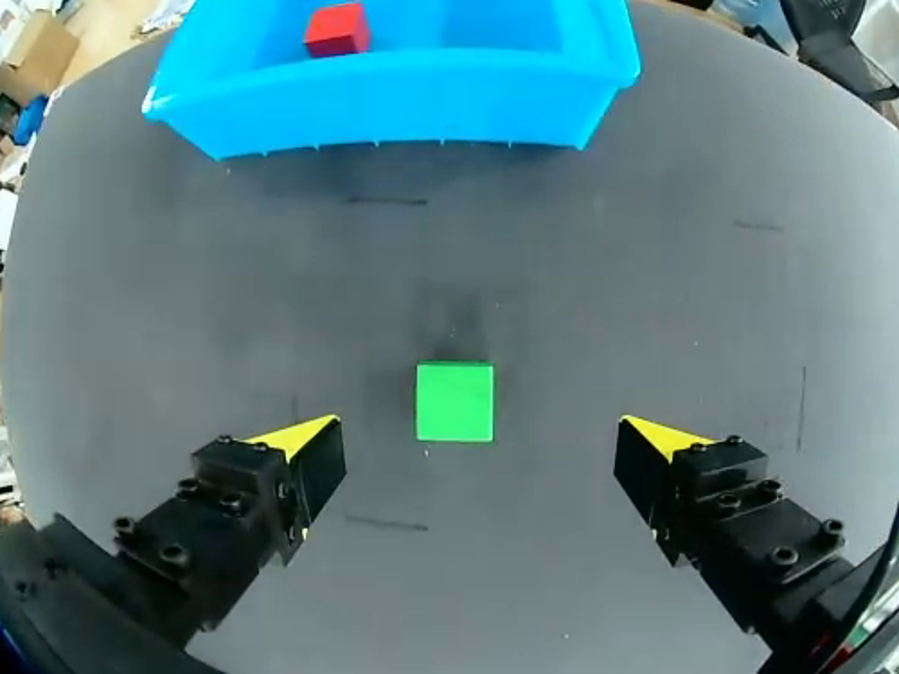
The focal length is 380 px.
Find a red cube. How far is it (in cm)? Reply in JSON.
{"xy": [338, 29], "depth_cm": 15.3}
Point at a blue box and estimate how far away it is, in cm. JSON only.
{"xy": [392, 97], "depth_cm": 13.8}
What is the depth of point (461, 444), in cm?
16.0
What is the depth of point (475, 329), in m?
0.167
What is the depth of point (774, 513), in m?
0.052
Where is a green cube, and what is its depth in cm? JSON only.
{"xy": [453, 403], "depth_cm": 13.5}
